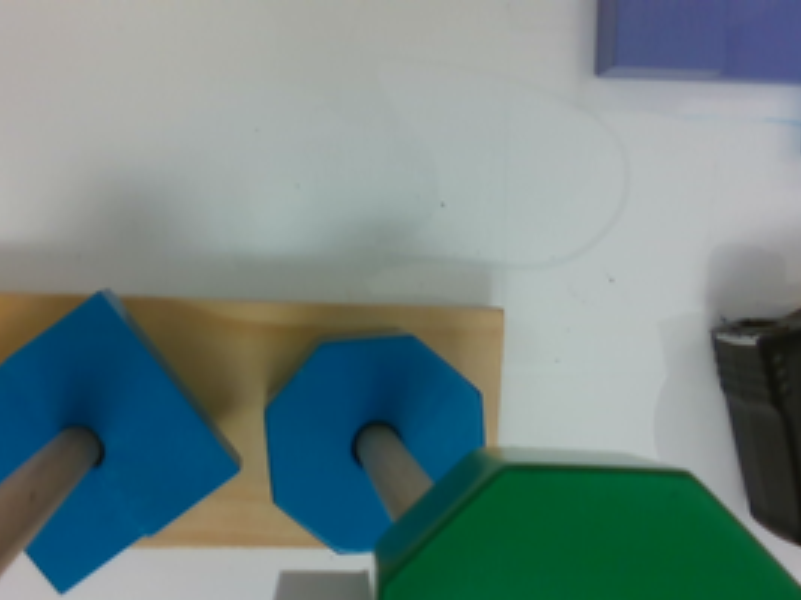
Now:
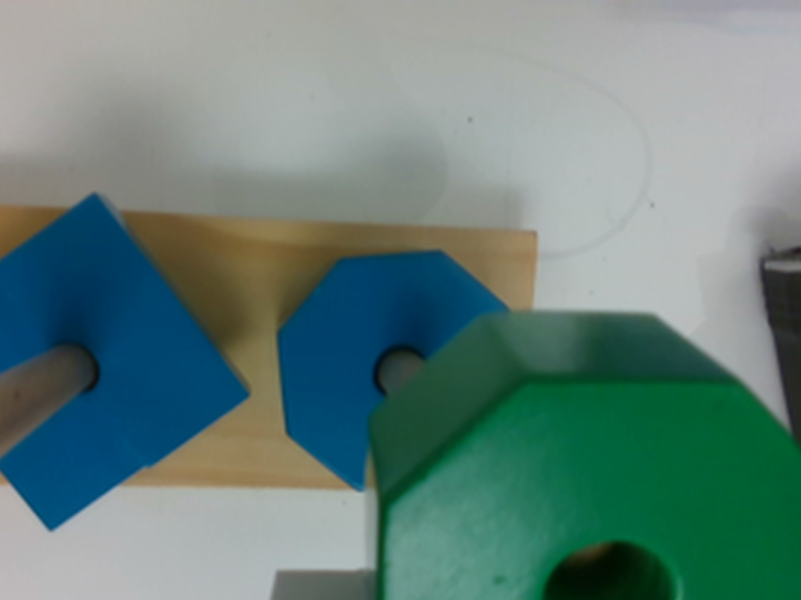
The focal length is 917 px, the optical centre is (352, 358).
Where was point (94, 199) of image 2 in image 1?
[99, 297]
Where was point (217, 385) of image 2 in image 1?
[211, 461]
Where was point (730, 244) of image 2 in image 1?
[685, 315]
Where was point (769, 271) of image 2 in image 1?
[720, 341]
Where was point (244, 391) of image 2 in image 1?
[235, 466]
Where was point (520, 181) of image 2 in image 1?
[489, 260]
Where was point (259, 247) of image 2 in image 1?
[249, 327]
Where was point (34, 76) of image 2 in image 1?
[43, 172]
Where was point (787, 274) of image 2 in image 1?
[734, 346]
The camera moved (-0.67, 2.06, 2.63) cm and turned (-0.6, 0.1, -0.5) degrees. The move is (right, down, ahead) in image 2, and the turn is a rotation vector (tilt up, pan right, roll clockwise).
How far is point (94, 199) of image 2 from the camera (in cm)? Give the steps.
Match in image 1: (99, 297)
Lens distortion: small
Corrected for the turn = (99, 297) rotated by (0.6, -0.1, 0.5) degrees = (98, 285)
Disparity in y = 285 - 199 = 86 px
Pixels from centre = 285 - 358 = -73 px
Depth = (focal length · move down - pixels from centre · move ahead) / disparity = (917 · 2.06 - (-73) · 2.63) / 86 = (1889.02 - (-191.99)) / 86 = 2081.01 / 86 = 24.2 cm
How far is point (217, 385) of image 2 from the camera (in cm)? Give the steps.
Match in image 1: (211, 461)
Lens distortion: small
Corrected for the turn = (211, 461) rotated by (0.6, -0.1, 0.5) degrees = (209, 450)
Disparity in y = 450 - 385 = 65 px
Pixels from centre = 450 - 358 = 92 px
Depth = (focal length · move down - pixels from centre · move ahead) / disparity = (917 · 2.06 - 92 · 2.63) / 65 = (1889.02 - 241.96) / 65 = 1647.06 / 65 = 25.3 cm
